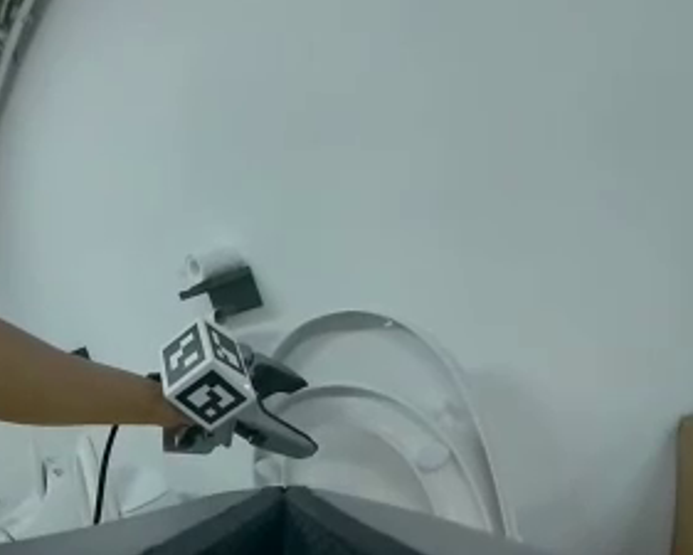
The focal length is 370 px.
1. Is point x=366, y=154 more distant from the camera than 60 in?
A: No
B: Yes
A
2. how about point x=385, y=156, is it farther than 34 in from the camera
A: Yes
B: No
B
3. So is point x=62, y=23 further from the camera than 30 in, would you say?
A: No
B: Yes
B
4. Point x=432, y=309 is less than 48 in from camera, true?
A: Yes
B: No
A
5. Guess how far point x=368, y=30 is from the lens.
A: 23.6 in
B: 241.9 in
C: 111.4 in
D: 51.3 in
A
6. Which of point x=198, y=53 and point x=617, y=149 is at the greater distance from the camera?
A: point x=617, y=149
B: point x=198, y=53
B
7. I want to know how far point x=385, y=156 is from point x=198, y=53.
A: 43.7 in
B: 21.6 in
B
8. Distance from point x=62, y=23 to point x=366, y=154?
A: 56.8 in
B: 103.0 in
A
